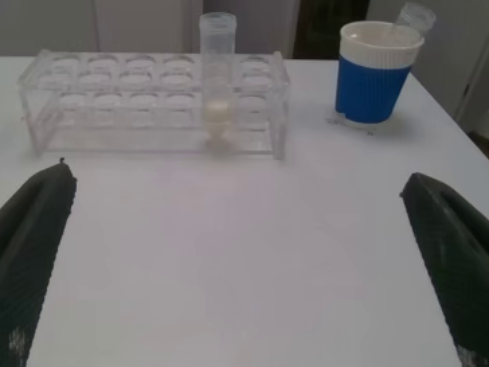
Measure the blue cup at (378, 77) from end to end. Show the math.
Real size ≈ 10.5 cm
Endpoints: (375, 124), (383, 21)
Size in the image = sqrt((383 - 375)^2 + (124 - 21)^2) = 103 px
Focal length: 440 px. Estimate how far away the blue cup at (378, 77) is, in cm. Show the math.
Distance from the camera = focal length * real size / size in the image = 440 * 10.5 / 103 = 44.9 cm
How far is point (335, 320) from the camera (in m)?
0.28
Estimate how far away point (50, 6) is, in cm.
130.3
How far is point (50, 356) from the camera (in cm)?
25.7
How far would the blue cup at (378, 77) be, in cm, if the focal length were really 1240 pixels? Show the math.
Distance from the camera = focal length * real size / size in the image = 1240 * 10.5 / 103 = 126.4 cm
